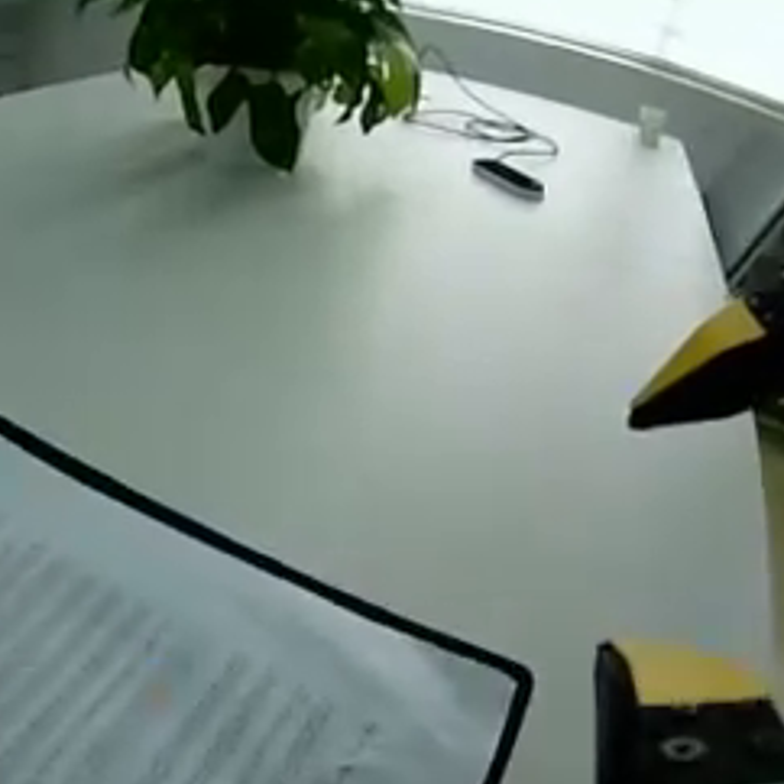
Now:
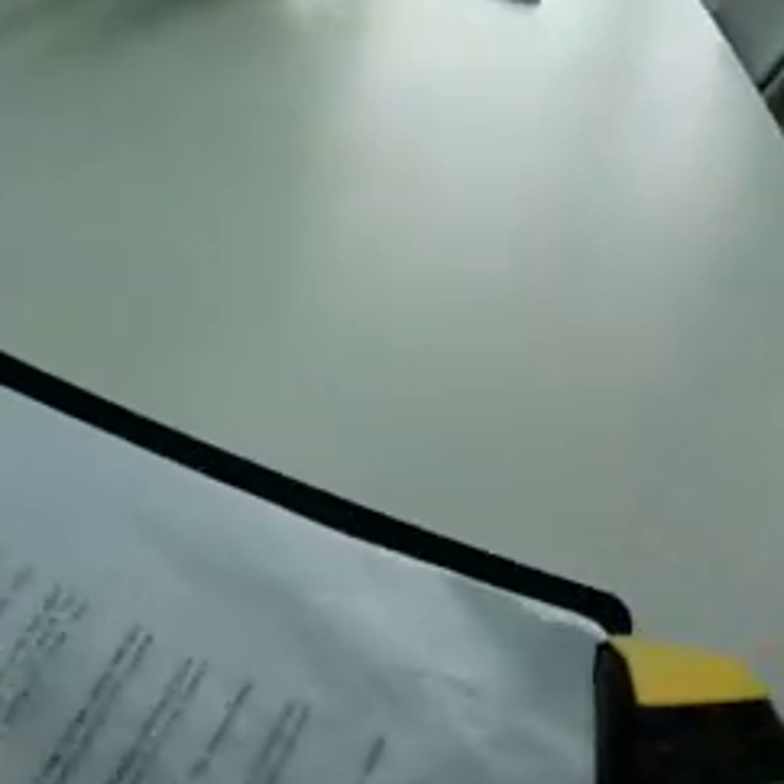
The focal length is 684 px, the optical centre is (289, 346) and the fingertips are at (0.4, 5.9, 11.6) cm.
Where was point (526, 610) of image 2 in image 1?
[469, 668]
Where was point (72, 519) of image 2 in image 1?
[191, 593]
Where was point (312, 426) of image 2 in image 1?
[337, 550]
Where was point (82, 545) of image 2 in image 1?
[197, 610]
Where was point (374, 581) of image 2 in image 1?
[374, 644]
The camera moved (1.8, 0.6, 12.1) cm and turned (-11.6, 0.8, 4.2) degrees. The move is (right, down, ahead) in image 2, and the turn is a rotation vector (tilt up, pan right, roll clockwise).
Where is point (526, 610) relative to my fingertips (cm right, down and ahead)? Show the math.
Match in image 1: (469, 668)
Lens distortion: too large to triangulate
Estimated depth ≈ 15.2 cm
Right of the camera ≈ 5.8 cm
Down from the camera ≈ 6.5 cm
Offset = (right, down, depth) − fingertips = (5.8, 6.5, 15.2) − (0.4, 5.9, 11.6) = (5.4, 0.6, 3.6) cm
Is that point where the fingertips would close? no
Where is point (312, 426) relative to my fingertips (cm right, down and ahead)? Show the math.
Match in image 1: (337, 550)
Lens distortion: too large to triangulate
Estimated depth ≈ 20.7 cm
Right of the camera = (x − centre x) × depth ÷ focal length = (312 − 289) × 20.7 ÷ 684 = 0.7 cm
Down from the camera = (y − centre y) × depth ÷ focal length = (426 − 346) × 20.7 ÷ 684 = 2.4 cm
Offset = (right, down, depth) − fingertips = (0.7, 2.4, 20.7) − (0.4, 5.9, 11.6) = (0.3, -3.5, 9.1) cm
Is that point where the fingertips would close? no
